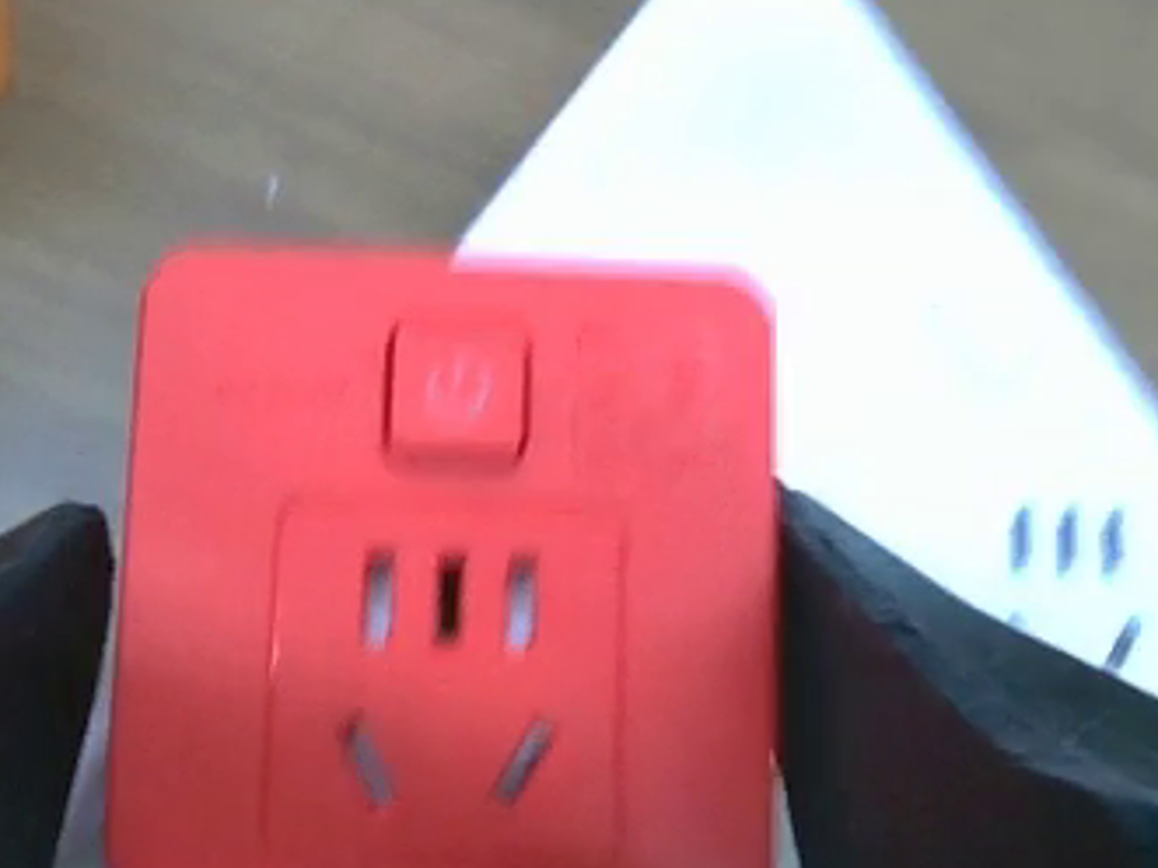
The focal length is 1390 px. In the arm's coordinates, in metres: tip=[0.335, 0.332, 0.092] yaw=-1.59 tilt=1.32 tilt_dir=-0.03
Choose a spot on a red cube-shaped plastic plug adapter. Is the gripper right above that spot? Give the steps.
Red cube-shaped plastic plug adapter: at (453, 589)
Spot straight below the gripper: (427, 530)
Error right in the picture ≈ 0.002 m
Error up in the picture ≈ -0.013 m
Picture right, in the arm's axes = (cos(yaw), sin(yaw)) = (cos(-1.59), sin(-1.59)) = (-0.019, -1.000)
Picture up, in the arm's axes = (-sin(yaw), cos(yaw)) = (1.000, -0.019)
Move = error right · picture right + error up · picture up = 0.002 · (-0.019, -1.000) + (-0.013) · (1.000, -0.019) = (-0.013, -0.002) m
Goal = tip + move = (0.335, 0.332) + (-0.013, -0.002) = (0.322, 0.330) m
Distance to move = √((-0.013)² + (-0.002)²) = 0.013 m
Lined up (within 0.02 m)? 0.013 < 0.02, so yes
